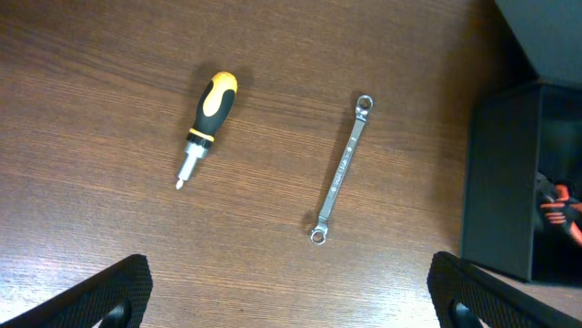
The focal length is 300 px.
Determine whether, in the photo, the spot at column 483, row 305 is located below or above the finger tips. Below
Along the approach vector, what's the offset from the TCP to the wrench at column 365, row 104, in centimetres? 25.2cm
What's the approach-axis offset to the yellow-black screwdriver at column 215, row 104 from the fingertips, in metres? 0.197m
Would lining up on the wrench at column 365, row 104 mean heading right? Yes
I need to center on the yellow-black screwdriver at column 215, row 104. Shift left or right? Left
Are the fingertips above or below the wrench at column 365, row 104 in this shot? Below
